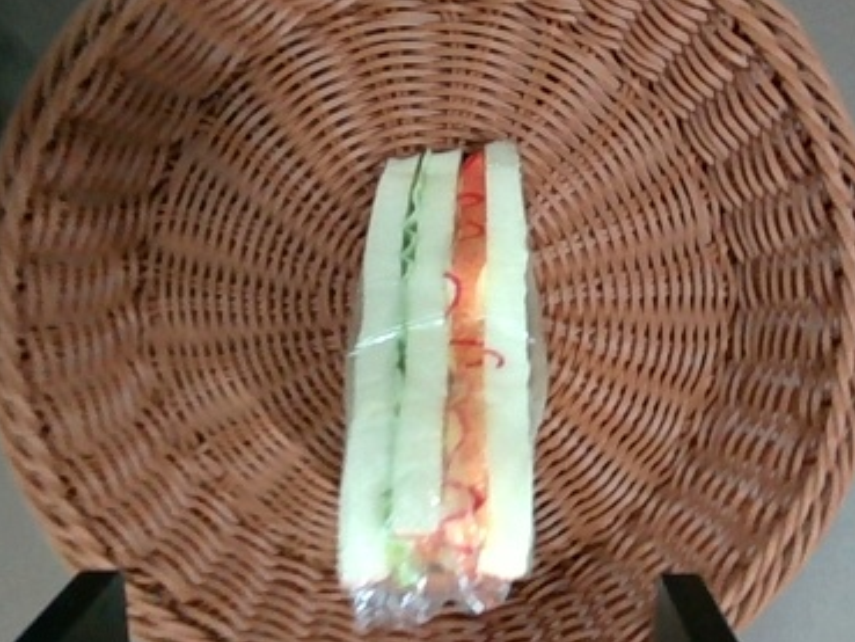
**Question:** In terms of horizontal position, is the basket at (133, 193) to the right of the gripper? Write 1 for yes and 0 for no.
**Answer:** 0

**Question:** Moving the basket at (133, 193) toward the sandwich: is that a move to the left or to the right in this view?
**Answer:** right

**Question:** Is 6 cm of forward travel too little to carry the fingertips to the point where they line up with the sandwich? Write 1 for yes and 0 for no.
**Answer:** 1

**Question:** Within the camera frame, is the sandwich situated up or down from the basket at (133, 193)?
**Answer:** down

